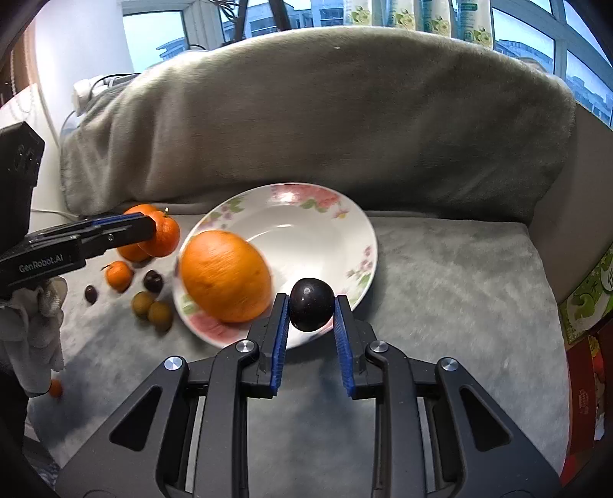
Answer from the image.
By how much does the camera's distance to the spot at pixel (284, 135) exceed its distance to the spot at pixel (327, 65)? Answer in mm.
52 mm
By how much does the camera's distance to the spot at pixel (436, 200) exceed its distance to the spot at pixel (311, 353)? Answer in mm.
68 mm
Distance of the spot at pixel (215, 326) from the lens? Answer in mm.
155 mm
